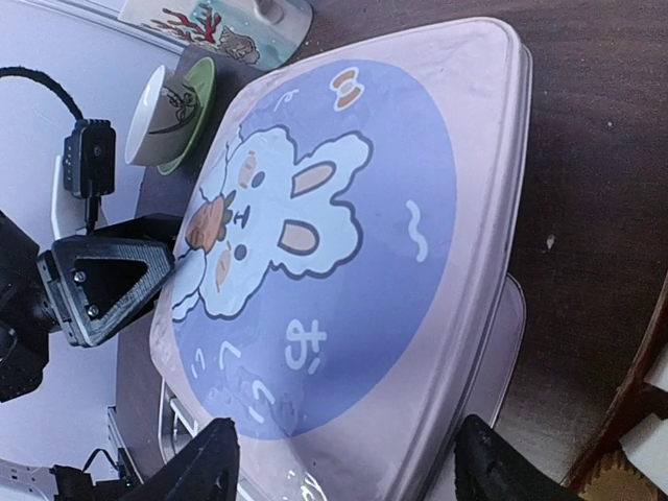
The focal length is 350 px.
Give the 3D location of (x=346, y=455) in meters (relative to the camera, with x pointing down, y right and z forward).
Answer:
(0.056, 0.002, 0.085)

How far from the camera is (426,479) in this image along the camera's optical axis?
0.076 metres

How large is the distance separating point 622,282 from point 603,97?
73mm

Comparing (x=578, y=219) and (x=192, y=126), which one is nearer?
(x=578, y=219)

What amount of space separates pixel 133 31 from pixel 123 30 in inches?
0.75

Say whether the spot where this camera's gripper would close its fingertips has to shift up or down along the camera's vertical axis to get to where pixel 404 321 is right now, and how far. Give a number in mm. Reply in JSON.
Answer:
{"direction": "up", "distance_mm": 36}

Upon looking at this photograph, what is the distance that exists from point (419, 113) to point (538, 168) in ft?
0.198

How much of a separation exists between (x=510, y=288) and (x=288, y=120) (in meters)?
0.113

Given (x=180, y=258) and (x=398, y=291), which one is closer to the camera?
(x=398, y=291)

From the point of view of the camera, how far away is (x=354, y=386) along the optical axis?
0.293 feet

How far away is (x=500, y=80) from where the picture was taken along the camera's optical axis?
8.4 cm

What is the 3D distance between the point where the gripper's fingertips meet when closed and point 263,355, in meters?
0.040

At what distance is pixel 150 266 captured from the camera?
0.548ft

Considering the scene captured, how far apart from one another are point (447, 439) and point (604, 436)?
5.5cm

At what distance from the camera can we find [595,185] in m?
0.106

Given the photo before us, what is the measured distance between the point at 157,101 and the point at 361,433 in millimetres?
335

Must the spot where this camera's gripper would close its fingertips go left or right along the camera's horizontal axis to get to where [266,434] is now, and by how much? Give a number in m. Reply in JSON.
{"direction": "left", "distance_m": 0.026}

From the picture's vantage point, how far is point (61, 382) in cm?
48.2

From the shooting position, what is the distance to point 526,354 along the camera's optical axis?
0.383ft

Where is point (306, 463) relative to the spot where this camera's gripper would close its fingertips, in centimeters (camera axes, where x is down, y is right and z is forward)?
(1.0, -1.2, 0.0)

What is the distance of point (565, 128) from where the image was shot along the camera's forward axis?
116 mm

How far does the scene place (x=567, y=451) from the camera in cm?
9.7

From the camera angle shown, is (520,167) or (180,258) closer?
(520,167)

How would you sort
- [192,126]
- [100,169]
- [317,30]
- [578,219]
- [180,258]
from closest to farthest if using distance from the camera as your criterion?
1. [578,219]
2. [180,258]
3. [100,169]
4. [317,30]
5. [192,126]

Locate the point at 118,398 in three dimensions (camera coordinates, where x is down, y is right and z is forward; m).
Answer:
(0.264, -0.388, 0.500)

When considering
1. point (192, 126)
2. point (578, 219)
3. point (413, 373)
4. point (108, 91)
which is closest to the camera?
point (413, 373)

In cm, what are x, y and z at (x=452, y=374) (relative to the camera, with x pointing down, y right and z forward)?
(2.9, 2.6, 7.5)
